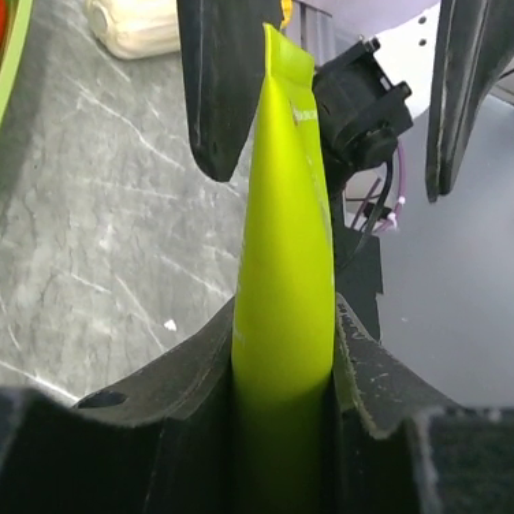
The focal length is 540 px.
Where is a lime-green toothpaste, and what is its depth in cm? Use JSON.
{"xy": [285, 298], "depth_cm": 8.9}
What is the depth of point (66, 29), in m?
0.49
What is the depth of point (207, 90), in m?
0.11
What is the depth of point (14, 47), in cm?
36.0
